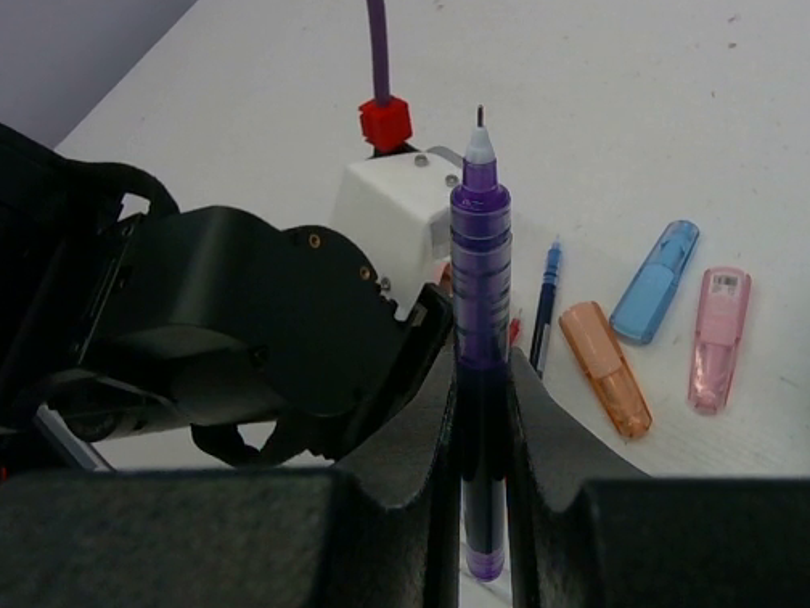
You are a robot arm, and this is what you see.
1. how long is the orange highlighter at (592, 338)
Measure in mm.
85 mm
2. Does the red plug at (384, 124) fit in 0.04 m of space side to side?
yes
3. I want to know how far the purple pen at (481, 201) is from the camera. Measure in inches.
3.8 in
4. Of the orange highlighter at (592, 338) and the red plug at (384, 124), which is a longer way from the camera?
the orange highlighter
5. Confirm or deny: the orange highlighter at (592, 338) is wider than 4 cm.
no
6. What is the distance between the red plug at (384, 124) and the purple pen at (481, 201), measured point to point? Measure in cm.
19.0 cm
